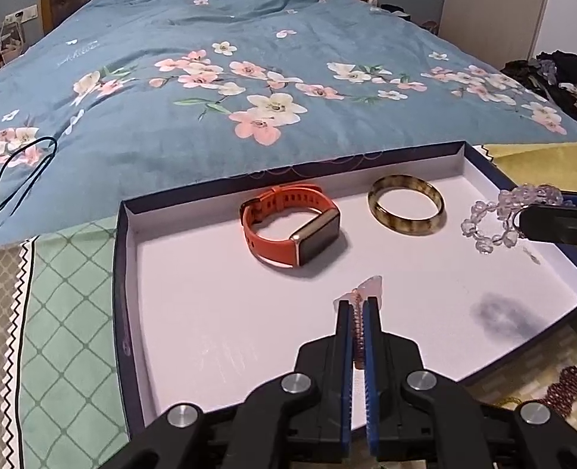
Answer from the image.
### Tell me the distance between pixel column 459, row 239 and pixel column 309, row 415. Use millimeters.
219 millimeters

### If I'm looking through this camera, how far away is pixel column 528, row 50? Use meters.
1.513 meters

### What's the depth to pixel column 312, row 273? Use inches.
9.2 inches

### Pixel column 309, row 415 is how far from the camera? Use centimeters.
7.5 centimeters

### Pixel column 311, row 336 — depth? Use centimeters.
20.0 centimeters

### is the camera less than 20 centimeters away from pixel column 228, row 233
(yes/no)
no

